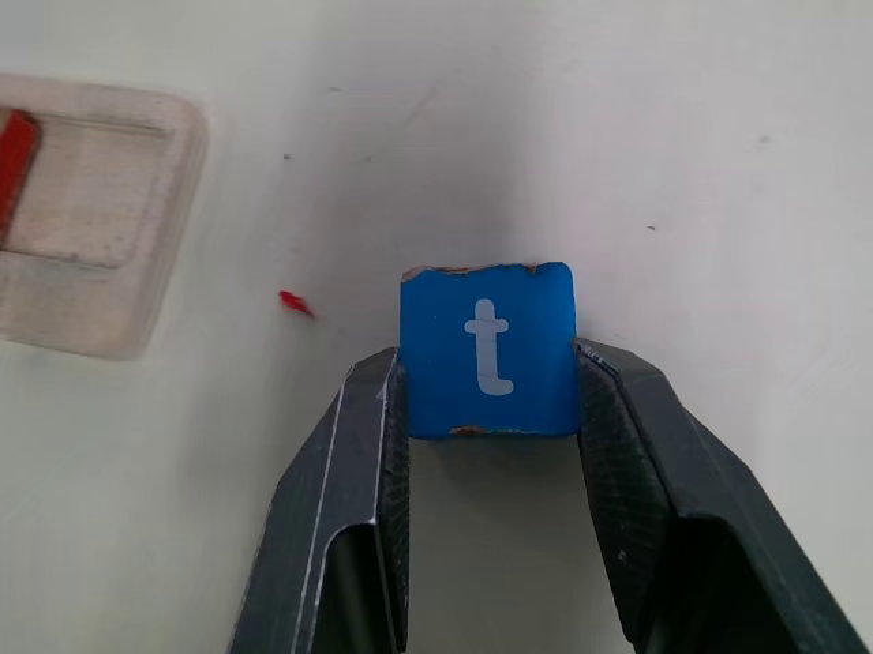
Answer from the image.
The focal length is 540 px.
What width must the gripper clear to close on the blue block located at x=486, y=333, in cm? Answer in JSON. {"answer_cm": 3.0}
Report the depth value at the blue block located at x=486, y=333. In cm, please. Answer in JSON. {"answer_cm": 9.7}
